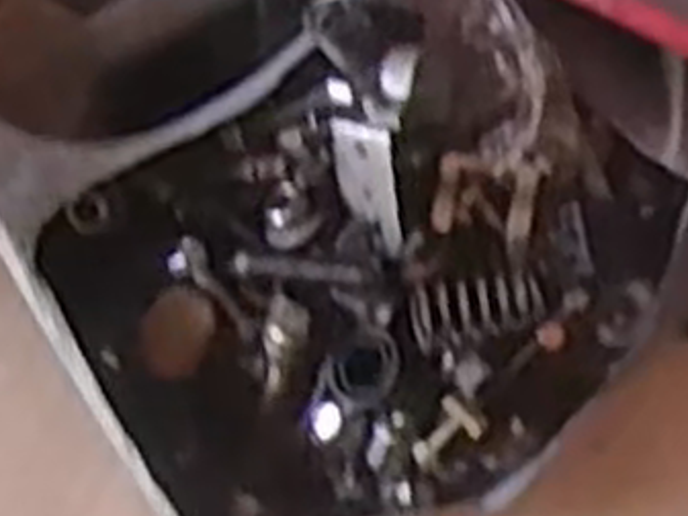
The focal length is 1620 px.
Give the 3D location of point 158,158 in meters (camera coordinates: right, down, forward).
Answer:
(-0.075, -0.040, 0.654)

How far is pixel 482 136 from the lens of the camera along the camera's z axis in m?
0.62

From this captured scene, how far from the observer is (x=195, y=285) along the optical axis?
64.0cm

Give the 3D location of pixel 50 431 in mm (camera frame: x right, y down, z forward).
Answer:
(-129, 77, 706)

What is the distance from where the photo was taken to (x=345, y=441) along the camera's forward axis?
0.65 meters

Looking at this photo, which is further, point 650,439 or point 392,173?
point 650,439

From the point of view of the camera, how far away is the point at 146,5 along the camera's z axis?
64.6cm

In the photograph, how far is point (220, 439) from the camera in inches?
25.90

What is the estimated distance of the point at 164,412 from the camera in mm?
657

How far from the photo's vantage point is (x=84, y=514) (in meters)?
0.71

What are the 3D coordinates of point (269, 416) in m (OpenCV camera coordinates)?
(-0.029, 0.063, 0.639)

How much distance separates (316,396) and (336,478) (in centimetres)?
3.5

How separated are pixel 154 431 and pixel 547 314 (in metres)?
0.16

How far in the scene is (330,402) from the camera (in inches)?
25.29

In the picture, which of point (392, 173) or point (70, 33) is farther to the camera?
point (70, 33)

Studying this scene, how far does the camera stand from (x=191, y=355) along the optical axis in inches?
25.29

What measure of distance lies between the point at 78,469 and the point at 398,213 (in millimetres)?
195

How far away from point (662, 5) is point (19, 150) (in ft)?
0.80

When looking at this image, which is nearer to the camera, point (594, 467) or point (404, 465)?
point (404, 465)

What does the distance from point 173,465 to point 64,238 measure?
105mm

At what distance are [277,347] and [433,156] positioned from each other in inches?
3.85
